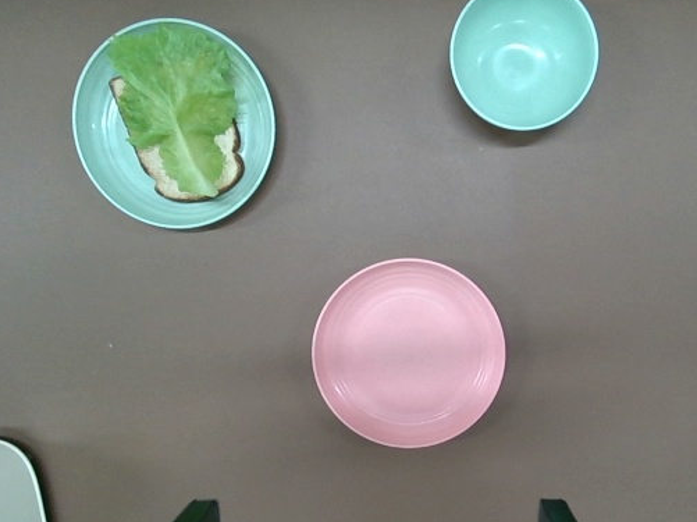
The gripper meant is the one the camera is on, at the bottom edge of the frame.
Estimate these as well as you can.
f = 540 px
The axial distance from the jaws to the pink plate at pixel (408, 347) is 410 millimeters.
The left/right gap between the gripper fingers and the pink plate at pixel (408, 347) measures 3 millimeters to the right.
